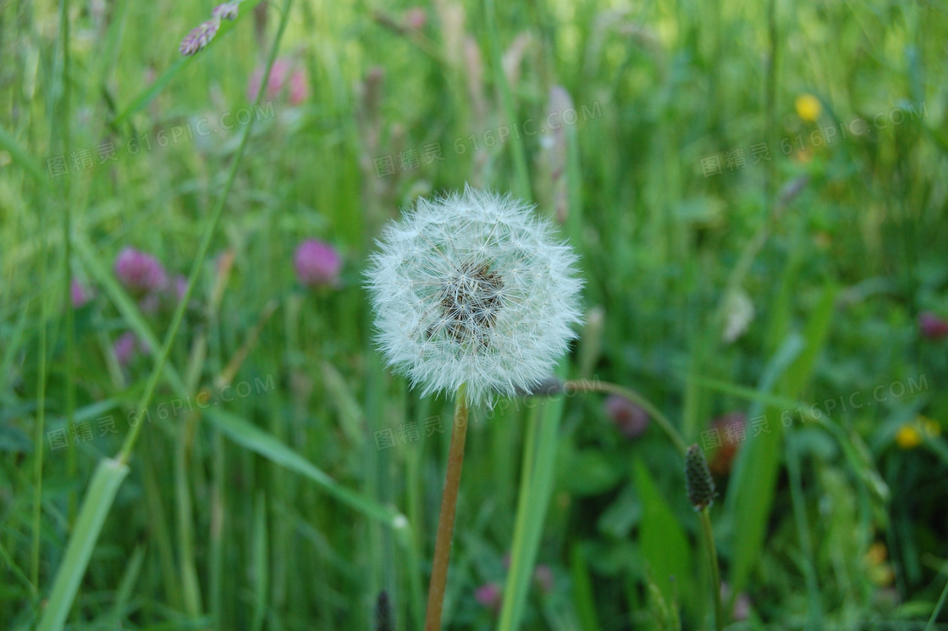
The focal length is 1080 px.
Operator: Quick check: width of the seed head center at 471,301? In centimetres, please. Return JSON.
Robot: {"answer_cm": 1.6}
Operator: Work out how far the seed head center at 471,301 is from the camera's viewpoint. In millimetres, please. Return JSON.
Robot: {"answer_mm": 214}
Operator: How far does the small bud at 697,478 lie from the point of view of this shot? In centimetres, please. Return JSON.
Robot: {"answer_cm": 21.4}
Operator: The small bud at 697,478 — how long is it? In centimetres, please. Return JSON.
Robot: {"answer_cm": 1.3}
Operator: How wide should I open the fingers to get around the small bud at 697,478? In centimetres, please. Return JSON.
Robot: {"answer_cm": 0.5}
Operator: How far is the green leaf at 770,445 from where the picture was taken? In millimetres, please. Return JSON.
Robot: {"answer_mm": 336}
